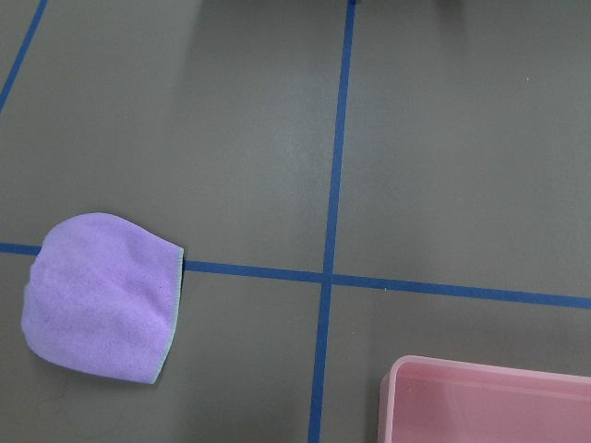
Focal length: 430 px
Depth to the point at (83, 414), please. Answer: 383 mm
The point at (316, 175) from the point at (428, 40), distance? Answer: 227 mm
If I'm looking through this camera, how far away is the point at (404, 17)? Answer: 529 mm
Is it more than 300 mm from the camera to the point at (428, 40)? Answer: yes
how far is it the point at (348, 349) to the point at (426, 312) Answer: 82 mm
what is distance of the point at (316, 175) to the camera Answer: 457 mm
